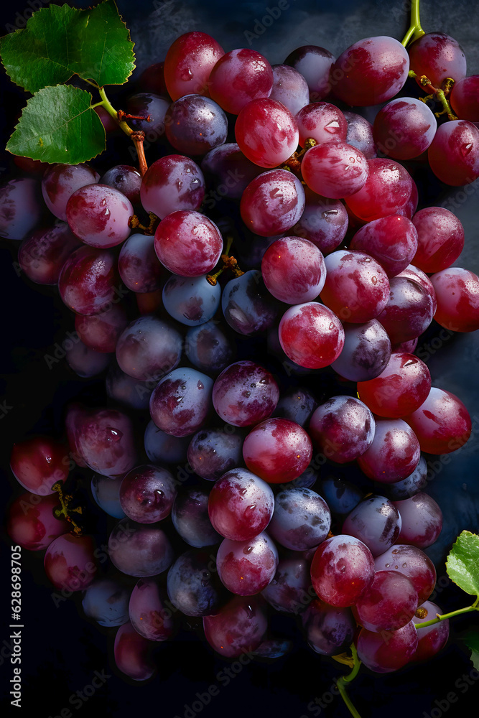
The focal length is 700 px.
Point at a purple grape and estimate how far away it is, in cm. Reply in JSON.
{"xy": [342, 570], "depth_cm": 23.0}
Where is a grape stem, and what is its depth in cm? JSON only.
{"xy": [126, 129], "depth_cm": 25.4}
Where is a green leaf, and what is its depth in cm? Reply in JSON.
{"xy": [59, 127], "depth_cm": 25.0}
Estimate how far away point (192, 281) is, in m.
0.234
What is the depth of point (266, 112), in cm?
23.1
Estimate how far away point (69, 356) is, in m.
0.267
